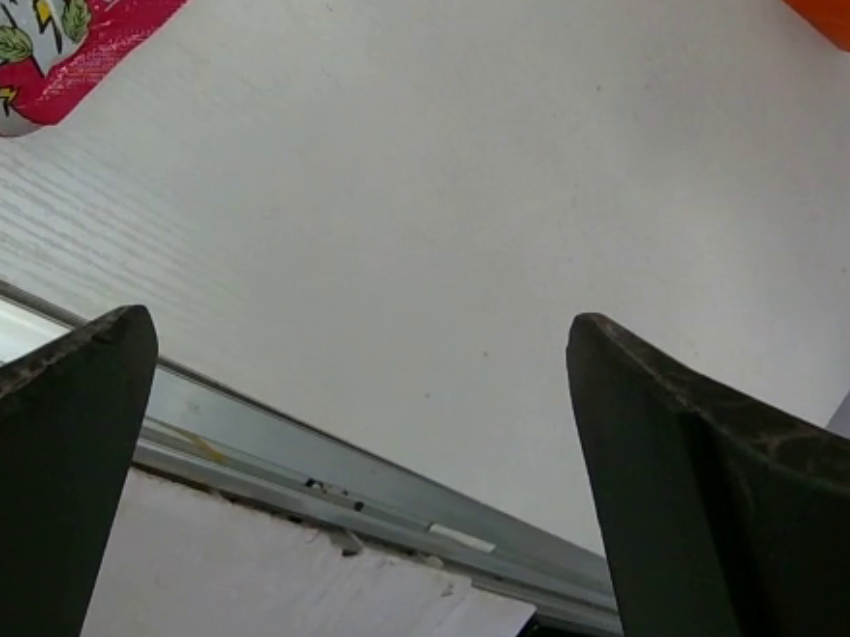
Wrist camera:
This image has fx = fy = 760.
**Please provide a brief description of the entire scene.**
The photo looks onto a plain white surface framed by two dark gripper fingers. A metallic strip runs diagonally across the lower part of the view, with a worn white area beyond it. A pink and white package with green and yellow printed details lies in the upper left corner, and part of an orange object is visible in the upper right corner.

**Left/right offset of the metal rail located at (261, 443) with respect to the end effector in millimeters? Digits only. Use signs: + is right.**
-45

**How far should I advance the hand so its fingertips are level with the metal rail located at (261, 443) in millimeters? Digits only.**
49

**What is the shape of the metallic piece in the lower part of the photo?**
Long, straight and narrow

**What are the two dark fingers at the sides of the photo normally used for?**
They are normally used for grasping and holding objects.

